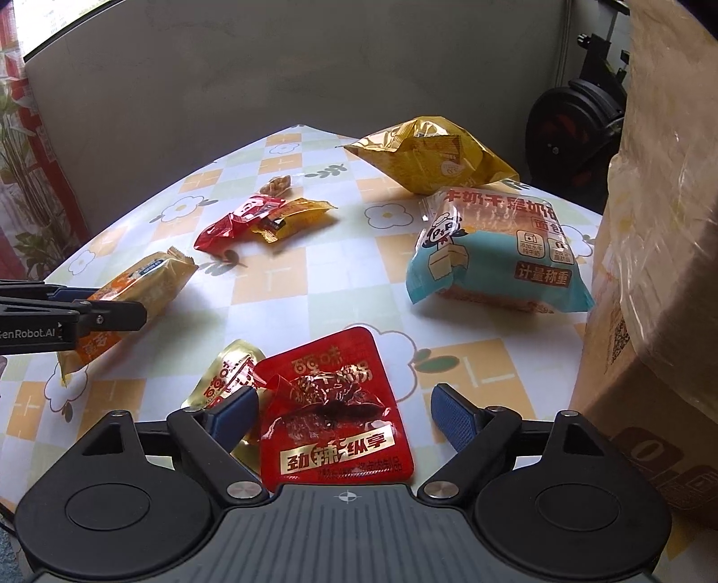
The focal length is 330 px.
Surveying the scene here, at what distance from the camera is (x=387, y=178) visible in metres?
0.33

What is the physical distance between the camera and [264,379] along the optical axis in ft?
0.46

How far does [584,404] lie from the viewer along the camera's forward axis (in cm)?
11.2

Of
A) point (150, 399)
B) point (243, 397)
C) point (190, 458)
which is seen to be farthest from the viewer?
point (150, 399)

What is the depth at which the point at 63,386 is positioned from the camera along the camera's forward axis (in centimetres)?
18.9

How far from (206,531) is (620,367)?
12.6 cm

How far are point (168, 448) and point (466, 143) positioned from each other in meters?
0.29

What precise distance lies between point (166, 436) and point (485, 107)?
1356mm

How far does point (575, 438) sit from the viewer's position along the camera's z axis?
0.07 meters

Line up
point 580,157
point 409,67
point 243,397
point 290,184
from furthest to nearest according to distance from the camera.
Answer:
point 409,67 → point 580,157 → point 290,184 → point 243,397

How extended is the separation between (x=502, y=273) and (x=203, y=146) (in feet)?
3.44

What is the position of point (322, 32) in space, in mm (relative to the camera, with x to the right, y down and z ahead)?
(-65, -835, 734)

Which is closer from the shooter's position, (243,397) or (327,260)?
(243,397)

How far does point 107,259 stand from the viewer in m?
0.29

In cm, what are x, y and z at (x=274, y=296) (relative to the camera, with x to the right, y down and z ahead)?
(-4.7, -1.1, 22.5)

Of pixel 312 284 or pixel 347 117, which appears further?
pixel 347 117

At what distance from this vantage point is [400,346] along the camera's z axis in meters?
0.19

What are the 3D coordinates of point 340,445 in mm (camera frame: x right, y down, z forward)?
(-1, 49, 117)

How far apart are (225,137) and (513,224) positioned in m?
1.01

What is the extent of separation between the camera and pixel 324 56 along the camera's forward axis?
796 millimetres

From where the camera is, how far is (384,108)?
3.155 feet

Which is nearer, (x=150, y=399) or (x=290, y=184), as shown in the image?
(x=150, y=399)

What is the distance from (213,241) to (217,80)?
2.807 ft
